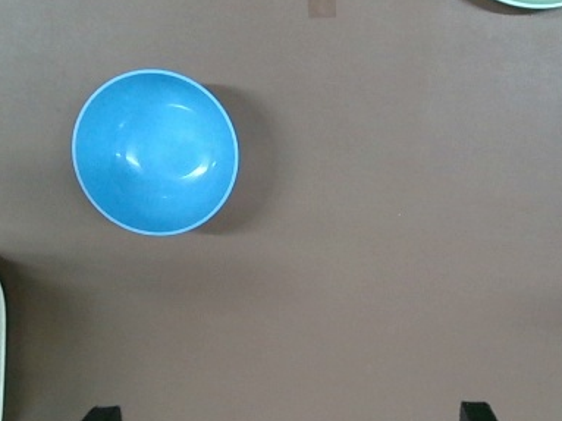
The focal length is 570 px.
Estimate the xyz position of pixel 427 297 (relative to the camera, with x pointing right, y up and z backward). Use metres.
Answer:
(0.138, -0.082, -0.528)

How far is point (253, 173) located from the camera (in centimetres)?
52.2

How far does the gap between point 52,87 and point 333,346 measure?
0.35m

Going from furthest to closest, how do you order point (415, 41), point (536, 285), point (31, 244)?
point (31, 244) → point (536, 285) → point (415, 41)

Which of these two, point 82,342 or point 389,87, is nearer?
point 389,87

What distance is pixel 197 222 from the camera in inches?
18.82

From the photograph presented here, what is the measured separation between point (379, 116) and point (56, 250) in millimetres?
325

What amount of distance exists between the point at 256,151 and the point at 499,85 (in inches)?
8.85

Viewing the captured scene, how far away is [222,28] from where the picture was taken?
499 mm

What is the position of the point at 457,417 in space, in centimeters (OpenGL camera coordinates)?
(17.3, -20.3, -54.8)

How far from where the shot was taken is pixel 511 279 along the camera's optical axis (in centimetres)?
51.7

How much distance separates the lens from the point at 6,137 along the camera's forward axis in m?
0.54

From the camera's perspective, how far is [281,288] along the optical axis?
0.54 metres

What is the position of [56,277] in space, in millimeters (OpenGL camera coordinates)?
(-212, -64, -559)

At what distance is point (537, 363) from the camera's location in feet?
1.74

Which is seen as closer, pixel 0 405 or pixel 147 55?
pixel 147 55

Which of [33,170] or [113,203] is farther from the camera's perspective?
[33,170]

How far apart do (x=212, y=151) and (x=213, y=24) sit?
111 millimetres

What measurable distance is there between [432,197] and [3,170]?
1.292 ft

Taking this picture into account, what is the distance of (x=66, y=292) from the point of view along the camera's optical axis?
561 mm

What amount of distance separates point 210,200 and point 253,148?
0.210 feet

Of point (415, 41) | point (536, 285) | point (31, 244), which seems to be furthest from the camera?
point (31, 244)

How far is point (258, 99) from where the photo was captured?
50.8 cm
